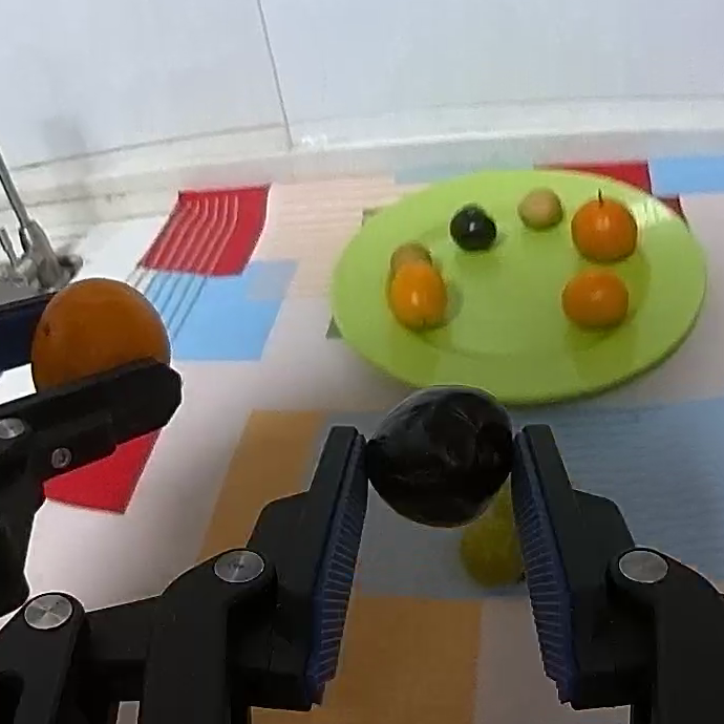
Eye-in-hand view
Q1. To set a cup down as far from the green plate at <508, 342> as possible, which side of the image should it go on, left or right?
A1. left

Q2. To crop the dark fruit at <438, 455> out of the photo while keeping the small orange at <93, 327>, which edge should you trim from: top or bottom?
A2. bottom

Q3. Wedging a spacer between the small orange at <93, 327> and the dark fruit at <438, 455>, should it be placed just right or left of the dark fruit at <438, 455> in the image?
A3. left

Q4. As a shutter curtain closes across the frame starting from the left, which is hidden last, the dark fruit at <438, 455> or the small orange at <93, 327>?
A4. the dark fruit

